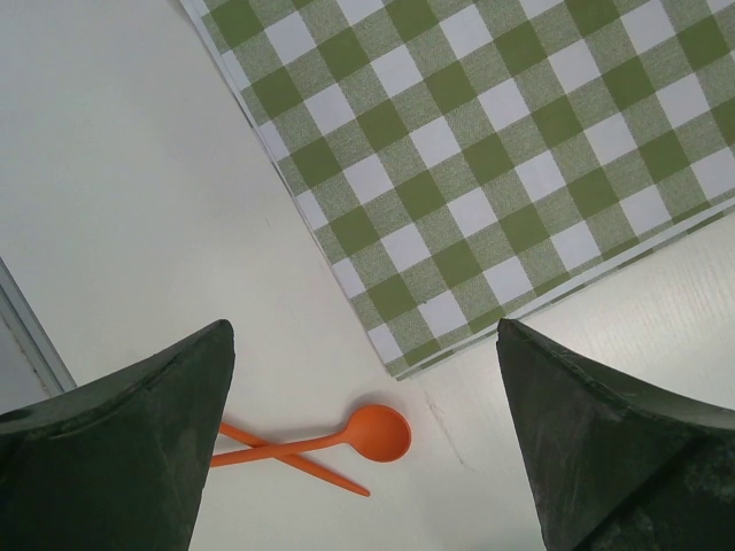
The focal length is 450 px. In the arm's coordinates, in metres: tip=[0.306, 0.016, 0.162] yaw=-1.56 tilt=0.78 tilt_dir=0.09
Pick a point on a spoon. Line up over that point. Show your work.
Spoon: at (379, 433)
Spot straight below the gripper: (384, 281)
Error right in the picture ≈ -0.003 m
Error up in the picture ≈ -0.104 m
Picture right, in the arm's axes = (cos(yaw), sin(yaw)) = (cos(-1.56), sin(-1.56)) = (0.011, -1.000)
Picture up, in the arm's axes = (-sin(yaw), cos(yaw)) = (1.000, 0.011)
Move = error right × picture right + error up × picture up = -0.003 × (0.011, -1.000) + (-0.104) × (1.000, 0.011) = (-0.104, 0.002) m
Target = tip + move = (0.306, 0.016) + (-0.104, 0.002) = (0.202, 0.018) m
Distance to move = √((-0.104)² + 0.002²) = 0.104 m
Lined up already (within 0.02 m)? 0.104 ≥ 0.02, so no
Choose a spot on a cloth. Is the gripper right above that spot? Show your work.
Cloth: at (478, 155)
Spot straight below the gripper: (384, 281)
Error right in the picture ≈ 0.060 m
Error up in the picture ≈ 0.080 m
Picture right, in the arm's axes = (cos(yaw), sin(yaw)) = (cos(-1.56), sin(-1.56)) = (0.011, -1.000)
Picture up, in the arm's axes = (-sin(yaw), cos(yaw)) = (1.000, 0.011)
Move = error right × picture right + error up × picture up = 0.060 × (0.011, -1.000) + 0.080 × (1.000, 0.011) = (0.081, -0.059) m
Target = tip + move = (0.306, 0.016) + (0.081, -0.059) = (0.387, -0.043) m
Distance to move = √(0.081² + (-0.059)²) = 0.100 m
Lined up (within 0.02 m)? 0.100 ≥ 0.02, so no
